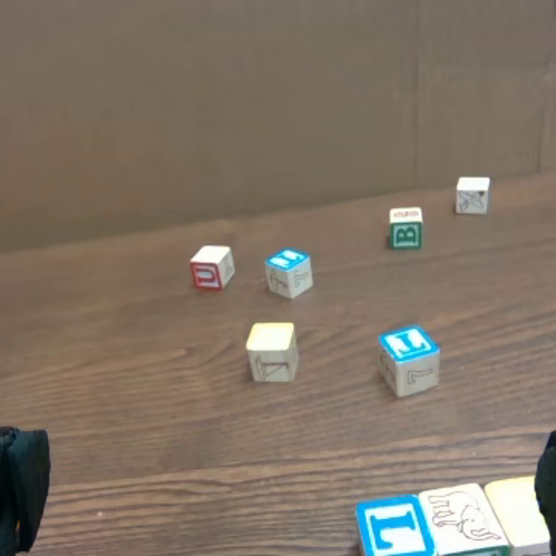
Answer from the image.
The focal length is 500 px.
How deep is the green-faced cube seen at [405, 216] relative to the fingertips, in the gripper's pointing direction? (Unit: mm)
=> 380 mm
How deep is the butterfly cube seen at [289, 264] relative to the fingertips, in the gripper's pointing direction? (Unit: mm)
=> 319 mm
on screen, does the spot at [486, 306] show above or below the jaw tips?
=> above
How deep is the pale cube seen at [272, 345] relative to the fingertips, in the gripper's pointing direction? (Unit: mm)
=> 213 mm
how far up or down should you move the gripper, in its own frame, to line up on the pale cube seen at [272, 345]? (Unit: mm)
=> down 116 mm
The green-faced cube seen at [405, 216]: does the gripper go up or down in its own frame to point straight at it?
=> down
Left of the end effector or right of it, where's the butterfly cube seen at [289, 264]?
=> right
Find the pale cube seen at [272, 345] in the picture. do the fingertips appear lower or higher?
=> lower
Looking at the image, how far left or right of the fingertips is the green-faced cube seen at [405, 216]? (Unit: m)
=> right 0.13 m
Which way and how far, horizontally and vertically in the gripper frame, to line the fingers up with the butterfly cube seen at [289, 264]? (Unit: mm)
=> right 15 mm, down 105 mm
